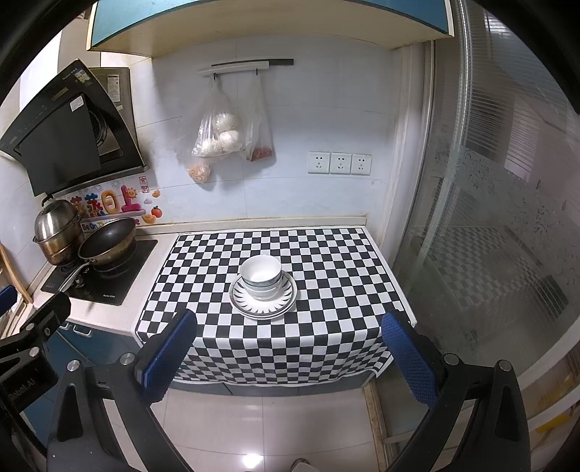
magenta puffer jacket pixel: No magenta puffer jacket visible.
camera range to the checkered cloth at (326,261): 89.1 cm.
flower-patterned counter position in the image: Not visible.
